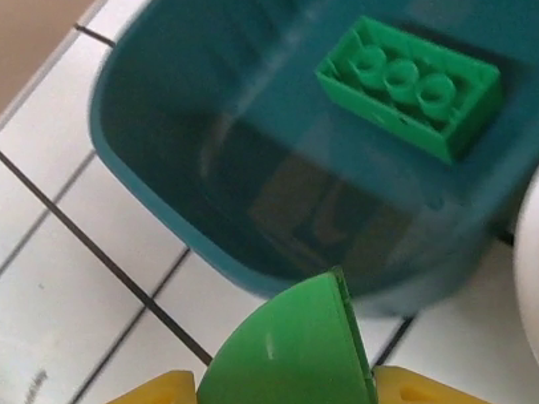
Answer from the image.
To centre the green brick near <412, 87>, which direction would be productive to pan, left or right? Right.
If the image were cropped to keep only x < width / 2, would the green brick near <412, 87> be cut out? Yes.
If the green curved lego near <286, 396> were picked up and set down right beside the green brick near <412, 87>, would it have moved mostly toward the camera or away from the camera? Away from the camera.
